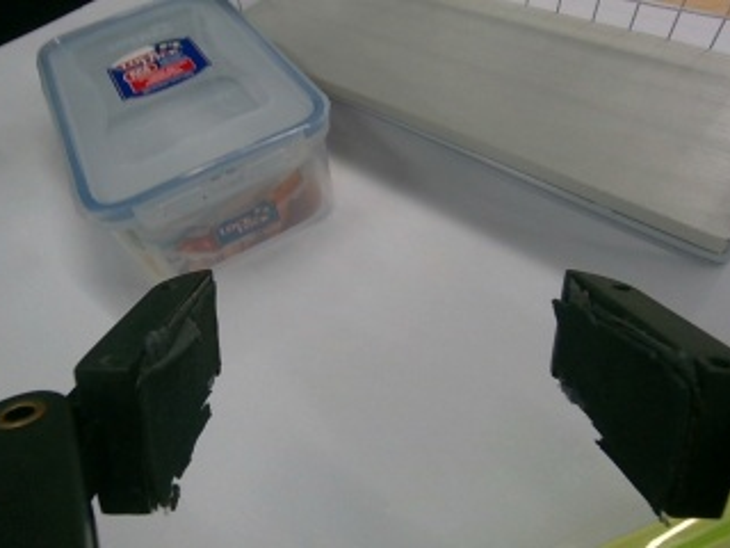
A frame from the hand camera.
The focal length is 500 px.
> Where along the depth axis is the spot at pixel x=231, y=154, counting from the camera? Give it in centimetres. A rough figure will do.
22 centimetres
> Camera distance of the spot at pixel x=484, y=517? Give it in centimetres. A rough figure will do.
19 centimetres
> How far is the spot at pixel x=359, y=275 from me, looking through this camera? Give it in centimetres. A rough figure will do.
26 centimetres
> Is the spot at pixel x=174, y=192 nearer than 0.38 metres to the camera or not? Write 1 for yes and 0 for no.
1
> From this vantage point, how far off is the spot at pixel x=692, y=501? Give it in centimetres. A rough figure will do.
7 centimetres
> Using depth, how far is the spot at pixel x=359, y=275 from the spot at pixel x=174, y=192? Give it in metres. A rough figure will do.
0.10 metres
